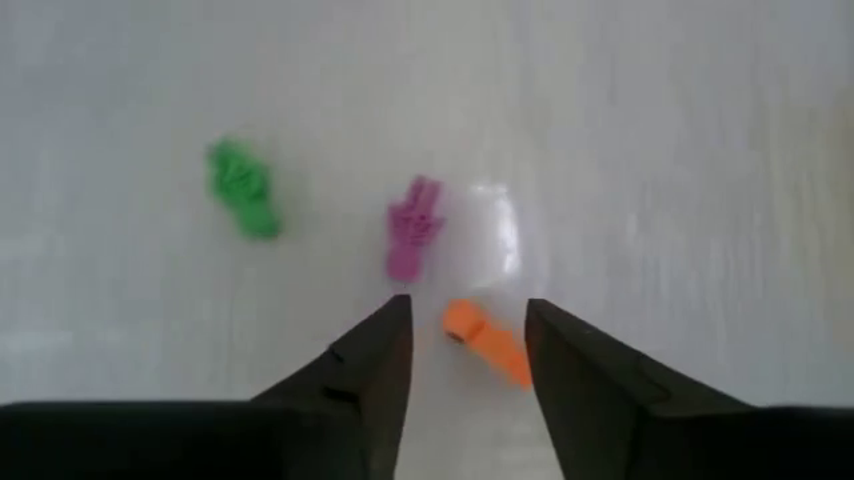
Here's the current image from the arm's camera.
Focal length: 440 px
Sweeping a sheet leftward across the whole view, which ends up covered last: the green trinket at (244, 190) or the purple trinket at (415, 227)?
the green trinket

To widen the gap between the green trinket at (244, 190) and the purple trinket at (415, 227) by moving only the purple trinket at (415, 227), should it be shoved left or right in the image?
right

